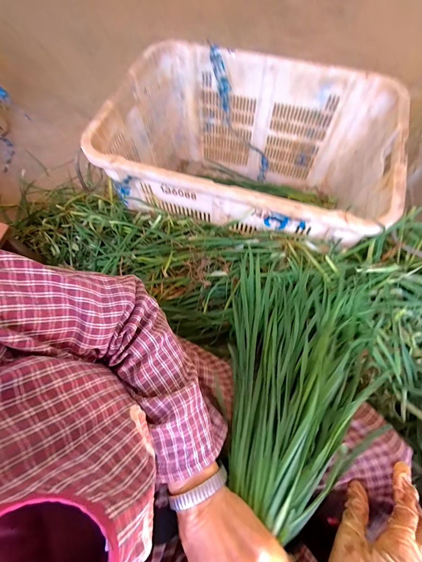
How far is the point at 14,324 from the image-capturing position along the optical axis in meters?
0.197

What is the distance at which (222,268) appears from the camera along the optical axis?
1.686ft

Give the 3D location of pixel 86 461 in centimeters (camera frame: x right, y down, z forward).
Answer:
(-8.4, 12.2, 17.2)

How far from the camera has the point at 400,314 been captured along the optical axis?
466 millimetres

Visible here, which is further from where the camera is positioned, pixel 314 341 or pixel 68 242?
pixel 68 242

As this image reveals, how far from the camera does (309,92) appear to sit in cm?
68.3

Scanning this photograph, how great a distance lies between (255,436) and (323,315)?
0.227 metres

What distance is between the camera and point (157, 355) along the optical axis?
294 mm

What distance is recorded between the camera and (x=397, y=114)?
558 millimetres

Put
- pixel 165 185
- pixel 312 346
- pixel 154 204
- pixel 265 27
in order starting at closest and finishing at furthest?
pixel 312 346
pixel 165 185
pixel 154 204
pixel 265 27

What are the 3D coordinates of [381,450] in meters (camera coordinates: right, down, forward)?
(0.213, 0.213, 0.318)

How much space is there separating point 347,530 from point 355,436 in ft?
0.323

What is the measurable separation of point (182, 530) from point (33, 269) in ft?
0.925

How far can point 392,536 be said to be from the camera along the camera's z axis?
0.254m

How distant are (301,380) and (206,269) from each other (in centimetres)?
26.5

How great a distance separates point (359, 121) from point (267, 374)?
2.387ft

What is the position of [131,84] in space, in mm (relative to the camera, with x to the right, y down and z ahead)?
(-205, -510, 658)

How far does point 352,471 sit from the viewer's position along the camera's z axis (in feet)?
1.013

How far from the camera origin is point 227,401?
361mm

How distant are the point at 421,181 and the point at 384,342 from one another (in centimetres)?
44.8

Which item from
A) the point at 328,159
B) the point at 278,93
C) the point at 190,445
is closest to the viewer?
the point at 190,445

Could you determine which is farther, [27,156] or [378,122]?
[27,156]

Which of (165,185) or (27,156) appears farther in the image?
(27,156)
